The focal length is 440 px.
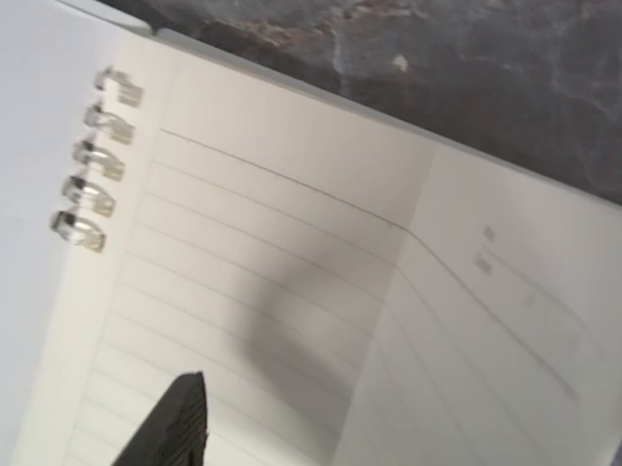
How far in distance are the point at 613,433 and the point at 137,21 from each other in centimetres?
16.1

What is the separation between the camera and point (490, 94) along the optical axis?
0.364 ft

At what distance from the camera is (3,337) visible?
0.427 feet

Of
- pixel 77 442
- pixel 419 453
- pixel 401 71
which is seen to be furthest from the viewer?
pixel 77 442

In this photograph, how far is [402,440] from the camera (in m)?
0.119

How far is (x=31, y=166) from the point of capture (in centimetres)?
11.9

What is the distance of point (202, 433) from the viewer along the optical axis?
9.5cm

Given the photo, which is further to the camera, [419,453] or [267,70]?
[267,70]

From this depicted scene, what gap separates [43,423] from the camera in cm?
13.6

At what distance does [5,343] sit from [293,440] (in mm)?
86

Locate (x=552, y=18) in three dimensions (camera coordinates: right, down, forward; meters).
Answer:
(0.061, -0.051, 0.106)

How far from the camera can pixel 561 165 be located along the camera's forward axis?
11.2 cm

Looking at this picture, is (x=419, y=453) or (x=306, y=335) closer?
(x=419, y=453)

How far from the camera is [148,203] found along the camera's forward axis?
0.393 ft

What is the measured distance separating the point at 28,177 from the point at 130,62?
4.1cm

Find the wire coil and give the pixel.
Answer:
[92,159]

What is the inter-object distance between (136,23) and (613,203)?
0.438ft

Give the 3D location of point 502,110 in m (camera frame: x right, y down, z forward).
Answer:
(0.049, -0.030, 0.112)
